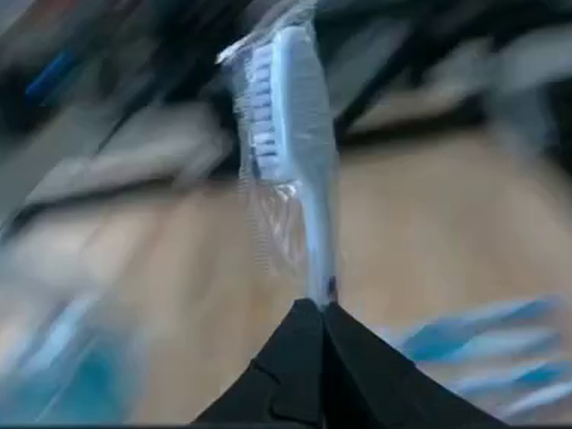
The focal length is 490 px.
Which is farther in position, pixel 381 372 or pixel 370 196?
pixel 370 196

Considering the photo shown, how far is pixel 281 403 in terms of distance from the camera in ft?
0.203

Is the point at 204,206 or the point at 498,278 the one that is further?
the point at 204,206

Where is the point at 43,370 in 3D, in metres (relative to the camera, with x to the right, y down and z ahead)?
(-0.184, 0.118, 0.361)

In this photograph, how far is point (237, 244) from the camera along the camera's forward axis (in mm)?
696

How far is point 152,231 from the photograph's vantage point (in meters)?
0.756

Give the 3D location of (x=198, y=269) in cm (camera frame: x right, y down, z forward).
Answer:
(-11.7, 7.3, 64.9)

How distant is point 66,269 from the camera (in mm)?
682

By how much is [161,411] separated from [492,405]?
0.956 feet

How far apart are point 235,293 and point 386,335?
18.9cm

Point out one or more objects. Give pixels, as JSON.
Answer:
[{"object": "wrapped toothbrush", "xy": [292, 143]}]

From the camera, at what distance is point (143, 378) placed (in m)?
0.479

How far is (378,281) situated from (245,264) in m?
0.177

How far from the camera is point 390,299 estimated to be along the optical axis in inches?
21.82

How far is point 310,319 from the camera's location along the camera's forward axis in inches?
3.78

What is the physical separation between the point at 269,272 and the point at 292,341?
21.42 inches

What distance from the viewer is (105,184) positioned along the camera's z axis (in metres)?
0.906

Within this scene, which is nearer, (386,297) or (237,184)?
(386,297)
